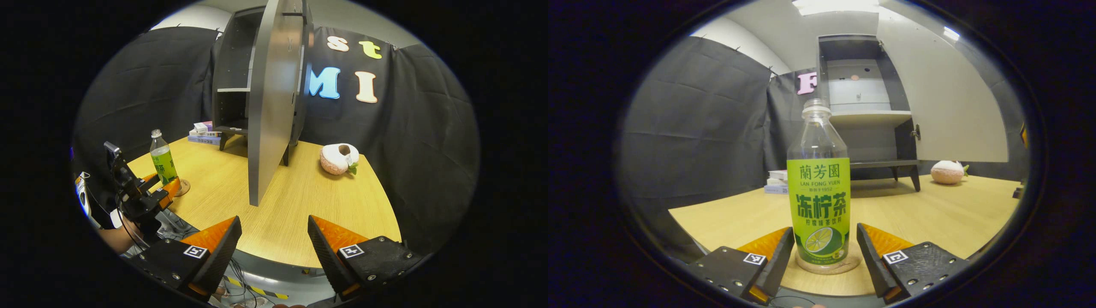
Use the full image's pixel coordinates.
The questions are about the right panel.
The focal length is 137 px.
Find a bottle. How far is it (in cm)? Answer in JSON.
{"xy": [818, 193], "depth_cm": 10.9}
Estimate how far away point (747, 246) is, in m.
0.082
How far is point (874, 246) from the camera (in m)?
0.090
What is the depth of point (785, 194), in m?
0.559
